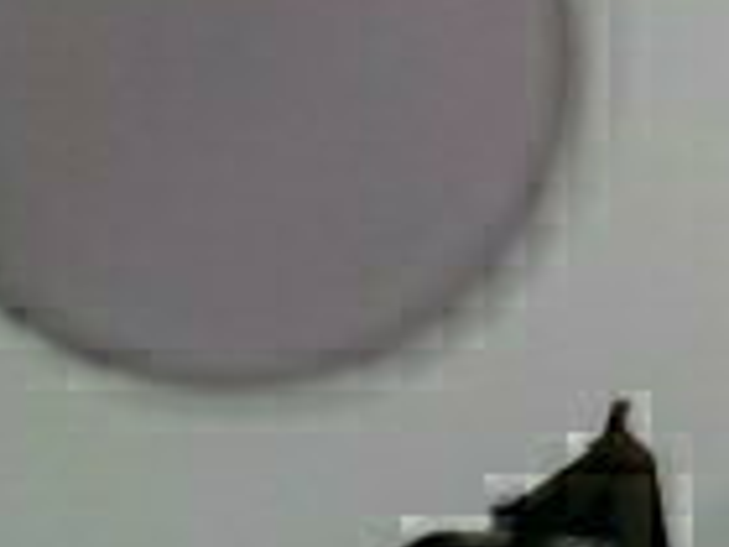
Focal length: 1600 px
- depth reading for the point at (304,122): 533 millimeters
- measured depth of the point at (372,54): 530 millimeters
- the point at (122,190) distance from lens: 539 millimeters
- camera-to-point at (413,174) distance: 533 millimeters
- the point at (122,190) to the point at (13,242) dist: 39 millimeters
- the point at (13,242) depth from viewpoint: 542 millimeters
